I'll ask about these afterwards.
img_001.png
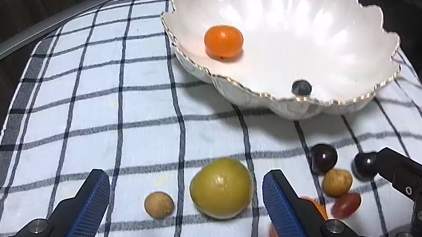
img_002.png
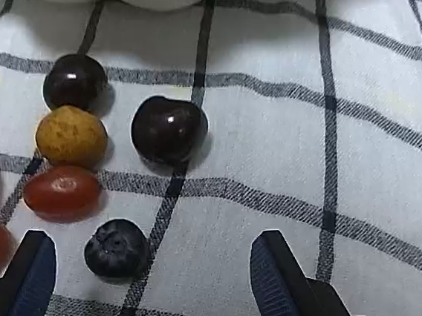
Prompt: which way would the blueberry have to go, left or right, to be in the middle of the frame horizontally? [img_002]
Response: Right

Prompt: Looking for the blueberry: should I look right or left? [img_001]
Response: Right

